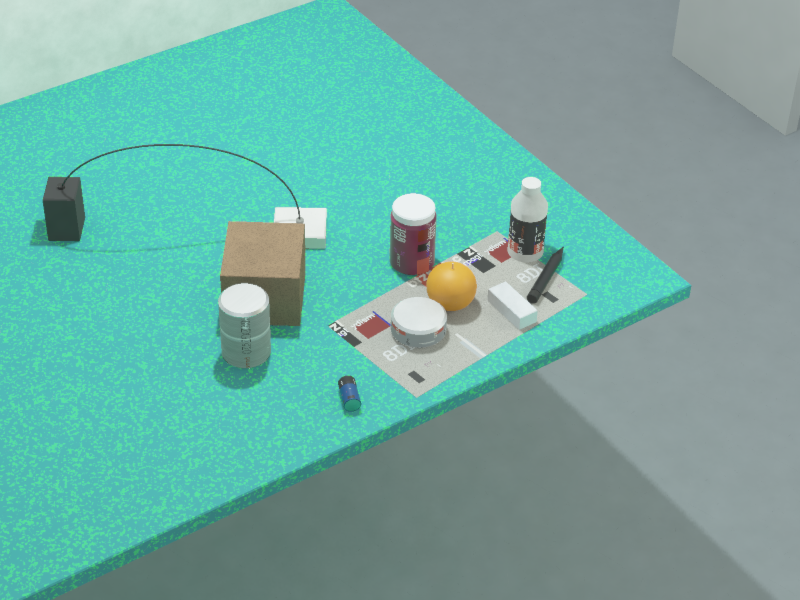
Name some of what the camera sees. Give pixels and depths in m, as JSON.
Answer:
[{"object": "can", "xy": [418, 322], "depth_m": 2.582}, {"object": "block", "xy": [512, 305], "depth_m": 2.631}]

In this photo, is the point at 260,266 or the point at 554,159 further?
the point at 554,159

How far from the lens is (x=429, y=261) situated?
270.8 centimetres

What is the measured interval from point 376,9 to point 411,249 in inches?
88.37

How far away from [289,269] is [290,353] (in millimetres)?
126

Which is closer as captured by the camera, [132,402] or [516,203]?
[132,402]

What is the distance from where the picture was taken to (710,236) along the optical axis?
4.067 m

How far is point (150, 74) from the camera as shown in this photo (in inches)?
123.16

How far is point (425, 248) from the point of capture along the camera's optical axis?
2.682 m

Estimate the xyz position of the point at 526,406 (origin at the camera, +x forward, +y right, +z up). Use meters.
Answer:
(3.624, 0.267, -0.225)

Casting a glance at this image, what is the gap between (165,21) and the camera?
10.342 feet

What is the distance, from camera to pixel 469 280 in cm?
261.9

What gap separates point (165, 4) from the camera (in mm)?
3130

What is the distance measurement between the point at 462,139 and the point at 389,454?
0.798m

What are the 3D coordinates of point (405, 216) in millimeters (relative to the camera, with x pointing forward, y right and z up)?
(2645, 8, 129)

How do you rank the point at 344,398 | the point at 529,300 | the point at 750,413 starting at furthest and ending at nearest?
the point at 750,413 > the point at 529,300 > the point at 344,398

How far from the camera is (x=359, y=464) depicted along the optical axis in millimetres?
3488

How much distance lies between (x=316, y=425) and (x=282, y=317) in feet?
0.724
